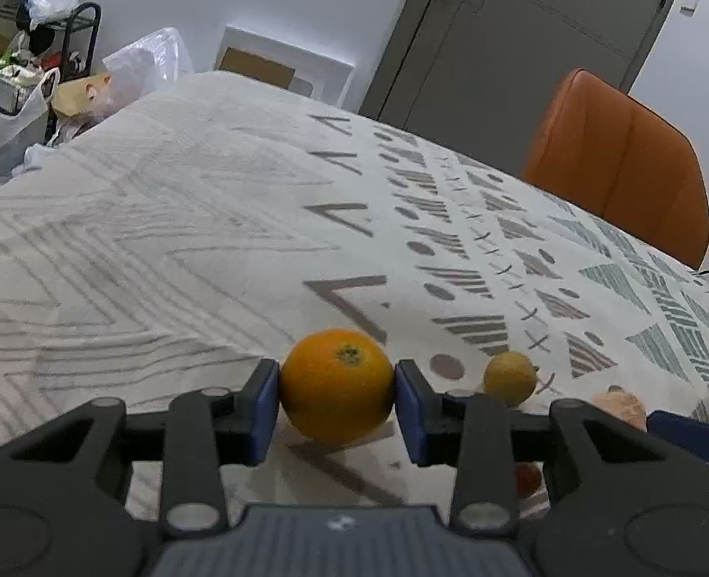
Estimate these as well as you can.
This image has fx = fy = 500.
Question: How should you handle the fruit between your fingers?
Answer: Hold it with a gentle, even grip so the peel isn't bruised or split.

Question: Who's closer to the camera, pixel column 501, row 435 or the round orange fruit at column 336, row 385?
Answer: pixel column 501, row 435

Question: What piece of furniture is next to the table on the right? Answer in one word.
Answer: Chair

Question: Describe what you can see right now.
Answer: Two dark gripper fingers are on either side of an orange above a table with a patterned white cloth, with a few small round items to the right, an orange-brown chair behind, and bags and a rack in the far left corner.

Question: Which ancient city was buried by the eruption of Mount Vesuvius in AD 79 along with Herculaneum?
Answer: Pompeii was buried by that eruption.

Question: How far is pixel column 654, row 334 beyond pixel column 158, row 183 as seen from the camera? No need to be exact.
Answer: 10 cm

